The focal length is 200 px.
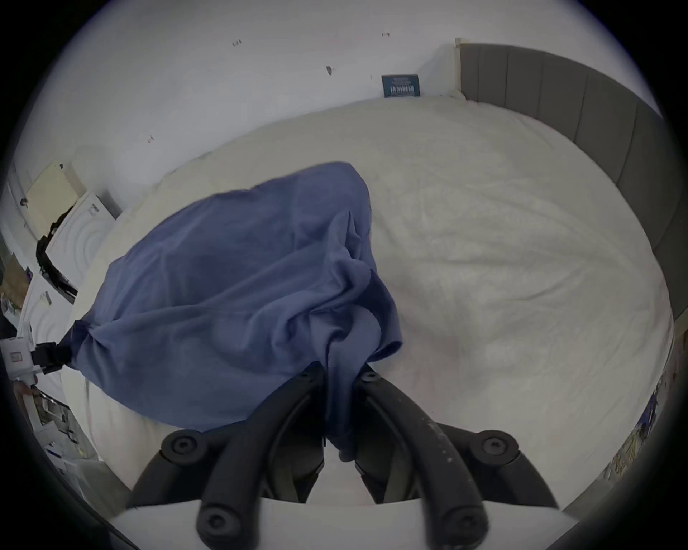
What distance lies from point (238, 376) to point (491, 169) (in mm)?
370

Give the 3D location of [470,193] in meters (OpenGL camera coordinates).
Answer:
(0.144, 0.093, -0.191)

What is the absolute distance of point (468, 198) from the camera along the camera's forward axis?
0.188 metres

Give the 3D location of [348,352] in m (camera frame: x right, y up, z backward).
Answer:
(0.002, -0.040, -0.102)

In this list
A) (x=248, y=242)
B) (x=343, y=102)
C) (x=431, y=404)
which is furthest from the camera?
(x=343, y=102)

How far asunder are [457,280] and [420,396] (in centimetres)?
9.1

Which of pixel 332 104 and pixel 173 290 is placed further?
pixel 332 104

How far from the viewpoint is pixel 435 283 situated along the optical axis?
5.84 inches

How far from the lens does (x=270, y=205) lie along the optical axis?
220 millimetres

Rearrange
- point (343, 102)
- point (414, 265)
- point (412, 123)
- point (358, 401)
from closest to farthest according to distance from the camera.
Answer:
1. point (358, 401)
2. point (414, 265)
3. point (412, 123)
4. point (343, 102)

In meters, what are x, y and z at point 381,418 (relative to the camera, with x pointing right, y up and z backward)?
(0.013, -0.051, -0.060)

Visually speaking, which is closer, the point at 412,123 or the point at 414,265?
the point at 414,265

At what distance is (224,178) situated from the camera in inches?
14.06

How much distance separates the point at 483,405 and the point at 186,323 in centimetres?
24.8

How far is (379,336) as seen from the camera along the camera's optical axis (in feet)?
0.393

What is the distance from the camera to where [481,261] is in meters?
0.149

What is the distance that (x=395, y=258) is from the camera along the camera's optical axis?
0.549 ft

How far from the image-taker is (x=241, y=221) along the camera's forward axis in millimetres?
216

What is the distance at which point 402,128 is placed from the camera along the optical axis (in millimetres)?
328

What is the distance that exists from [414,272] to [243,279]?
14.7 centimetres

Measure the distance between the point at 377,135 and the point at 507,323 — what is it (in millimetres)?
367

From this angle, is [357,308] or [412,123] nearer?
[357,308]

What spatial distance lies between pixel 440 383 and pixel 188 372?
19.5 cm
